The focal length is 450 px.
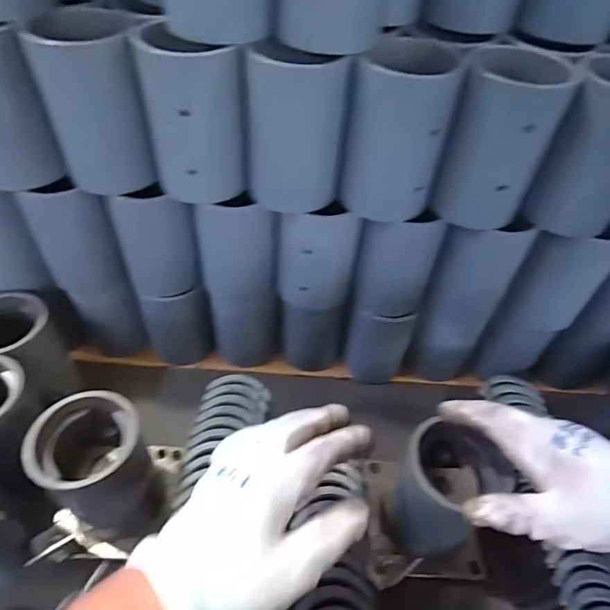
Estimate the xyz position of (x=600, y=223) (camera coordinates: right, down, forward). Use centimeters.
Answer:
(25.6, -7.1, 39.4)

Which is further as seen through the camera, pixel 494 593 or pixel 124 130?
pixel 494 593

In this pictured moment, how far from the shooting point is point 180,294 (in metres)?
0.50

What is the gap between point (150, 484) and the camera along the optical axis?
1.388ft

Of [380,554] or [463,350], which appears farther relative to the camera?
[463,350]

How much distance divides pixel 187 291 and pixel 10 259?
181mm

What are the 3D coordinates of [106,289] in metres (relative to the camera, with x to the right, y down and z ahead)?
(-0.214, -0.017, 0.490)

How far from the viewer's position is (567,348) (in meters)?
0.56

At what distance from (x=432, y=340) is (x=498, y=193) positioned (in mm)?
203

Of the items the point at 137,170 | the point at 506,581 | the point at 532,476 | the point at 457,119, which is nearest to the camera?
the point at 532,476

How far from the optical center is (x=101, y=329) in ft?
1.77

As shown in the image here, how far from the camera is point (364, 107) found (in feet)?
1.15

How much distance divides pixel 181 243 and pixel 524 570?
0.46 meters

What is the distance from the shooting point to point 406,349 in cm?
54.9

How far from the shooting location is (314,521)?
0.811 ft

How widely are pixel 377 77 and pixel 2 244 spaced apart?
39.1cm

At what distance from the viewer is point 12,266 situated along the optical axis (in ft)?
1.56

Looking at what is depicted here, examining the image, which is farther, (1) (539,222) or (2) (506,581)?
(2) (506,581)

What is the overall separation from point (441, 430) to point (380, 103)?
26.9cm

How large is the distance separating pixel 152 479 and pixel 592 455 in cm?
35.8

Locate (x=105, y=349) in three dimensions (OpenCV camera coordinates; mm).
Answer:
(-246, 54, 561)

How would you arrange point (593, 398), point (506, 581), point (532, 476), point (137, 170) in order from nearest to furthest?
point (532, 476) < point (137, 170) < point (506, 581) < point (593, 398)

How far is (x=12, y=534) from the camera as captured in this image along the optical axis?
44.2 centimetres
